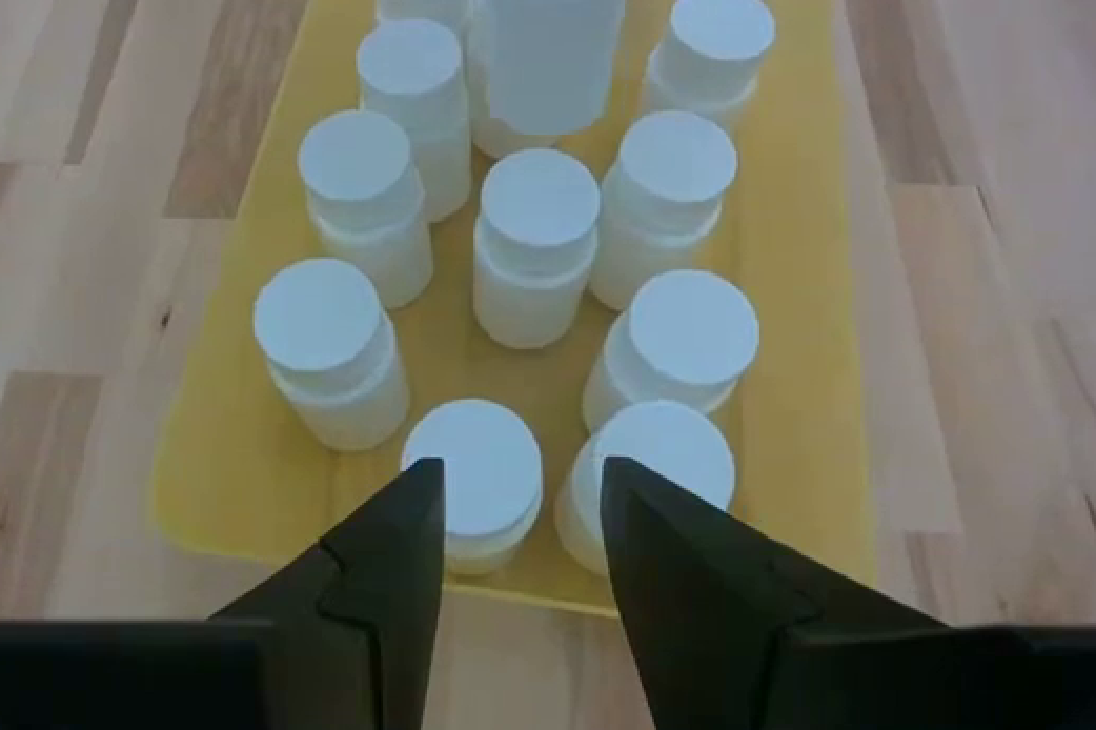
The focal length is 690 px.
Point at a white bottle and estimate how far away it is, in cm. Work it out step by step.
Location: (322, 322)
Edge pixels: (272, 379), (393, 332)
Apparent size = √((393 − 272)² + (379 − 332)²) = 130 px
True size ≈ 3.7 cm
Distance from the camera = focal length × true size ÷ apparent size = 690 × 3.7 ÷ 130 = 19.6 cm
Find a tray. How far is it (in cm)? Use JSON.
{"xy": [272, 468], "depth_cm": 24.0}
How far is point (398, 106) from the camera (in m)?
0.226
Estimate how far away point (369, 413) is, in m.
0.222
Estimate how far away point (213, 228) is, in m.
0.288
